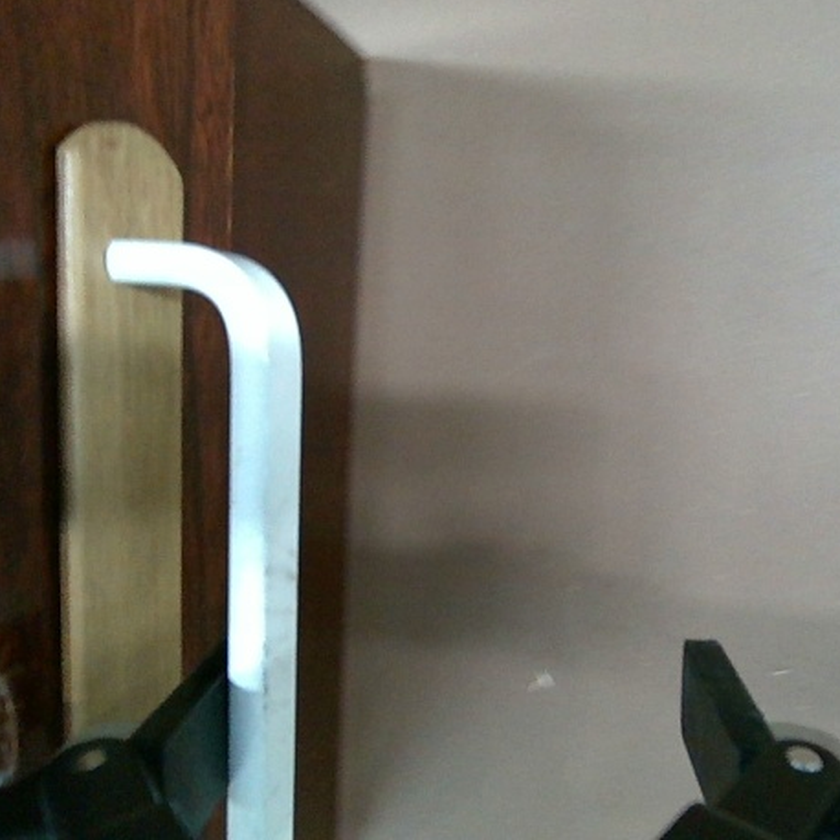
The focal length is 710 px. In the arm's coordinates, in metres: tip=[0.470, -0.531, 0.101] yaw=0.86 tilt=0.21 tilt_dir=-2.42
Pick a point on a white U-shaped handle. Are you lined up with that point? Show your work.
White U-shaped handle: at (248, 298)
Going straight down, the gripper lands at: (549, 553)
Error right in the picture ≈ -0.028 m
Error up in the picture ≈ 0.084 m
Picture right, in the arm's axes = (cos(yaw), sin(yaw)) = (cos(0.86), sin(0.86)) = (0.652, 0.758)
Picture up, in the arm's axes = (-sin(yaw), cos(yaw)) = (-0.758, 0.652)
Move = error right × picture right + error up × picture up = -0.028 × (0.652, 0.758) + 0.084 × (-0.758, 0.652) = (-0.082, 0.034) m
Goal = tip + move = (0.470, -0.531) + (-0.082, 0.034) = (0.388, -0.497) m
Length of the move = √((-0.082)² + 0.034²) = 0.089 m
Lined up (within 0.02 m)? 0.089 ≥ 0.02, so no
